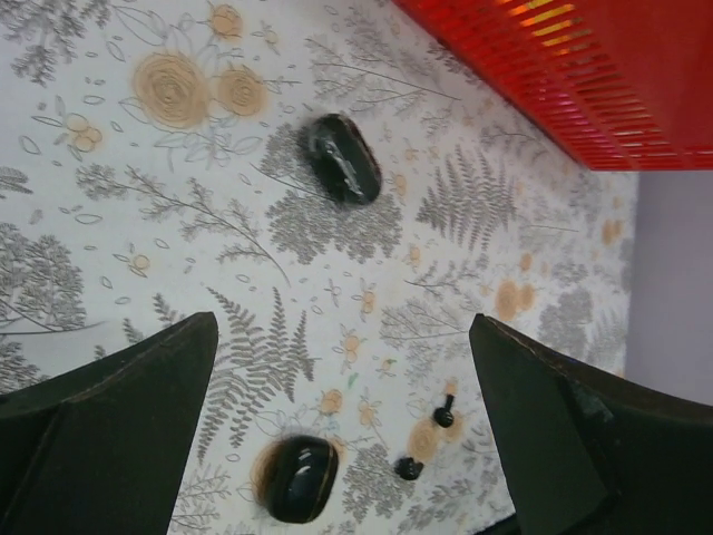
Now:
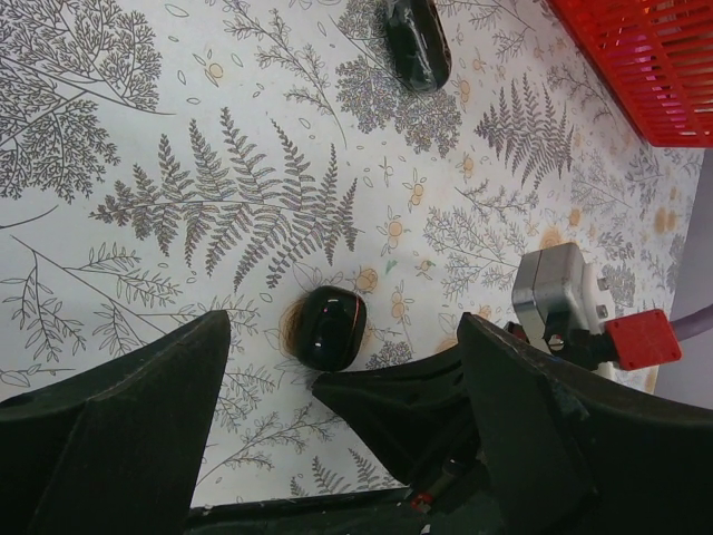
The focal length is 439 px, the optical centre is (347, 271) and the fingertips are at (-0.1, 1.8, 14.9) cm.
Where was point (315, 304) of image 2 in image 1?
[286, 460]
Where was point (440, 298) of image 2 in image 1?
[406, 388]
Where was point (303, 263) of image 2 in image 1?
[265, 411]
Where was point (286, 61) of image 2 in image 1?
[213, 225]
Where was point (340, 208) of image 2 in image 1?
[293, 346]
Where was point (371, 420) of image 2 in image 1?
out of view
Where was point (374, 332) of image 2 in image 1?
[347, 446]
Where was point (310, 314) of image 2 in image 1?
[282, 469]
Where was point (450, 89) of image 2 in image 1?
[386, 189]
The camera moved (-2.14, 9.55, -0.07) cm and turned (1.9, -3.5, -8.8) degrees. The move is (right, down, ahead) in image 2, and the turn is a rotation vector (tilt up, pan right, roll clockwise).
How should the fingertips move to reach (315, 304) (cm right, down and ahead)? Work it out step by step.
In image 1: (286, 460)
Lens distortion: small
Corrected for the turn = (286, 460) rotated by (-1.9, 3.5, 8.8) degrees = (283, 466)
Parallax in y = 466 - 304 = 162 px
Pixels from centre = 466 - 271 = 195 px
Depth = (focal length × move down - pixels from centre × move ahead) / parallax = (439 × 9.55 - 195 × (-0.07)) / 162 = (4192.45 - (-13.65)) / 162 = 4206.1 / 162 = 26.0 cm
Right of the camera = (x - centre x) × depth / focal length = (315 - 347) × 26.0 / 439 = -1.9 cm
Down from the camera = (y - centre y) × depth / focal length = (304 - 271) × 26.0 / 439 = 2.0 cm
From the fingertips = (right, down, depth) - fingertips = (-1.9, 2.0, 26.0) - (-0.1, 1.8, 14.9) = (-1.8, 0.2, 11.1) cm
Between the fingers? no
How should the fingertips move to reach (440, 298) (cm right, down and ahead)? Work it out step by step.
In image 1: (406, 388)
Lens distortion: small
Corrected for the turn = (406, 388) rotated by (-1.9, 3.5, 8.8) degrees = (414, 415)
Parallax in y = 415 - 298 = 117 px
Pixels from centre = 415 - 271 = 144 px
Depth = (focal length × move down - pixels from centre × move ahead) / parallax = (439 × 9.55 - 144 × (-0.07)) / 117 = (4192.45 - (-10.08)) / 117 = 4202.53 / 117 = 35.9 cm
Right of the camera = (x - centre x) × depth / focal length = (440 - 347) × 35.9 / 439 = 7.6 cm
Down from the camera = (y - centre y) × depth / focal length = (298 - 271) × 35.9 / 439 = 2.2 cm
From the fingertips = (right, down, depth) - fingertips = (7.6, 2.2, 35.9) - (-0.1, 1.8, 14.9) = (7.7, 0.4, 21.0) cm
Between the fingers? no
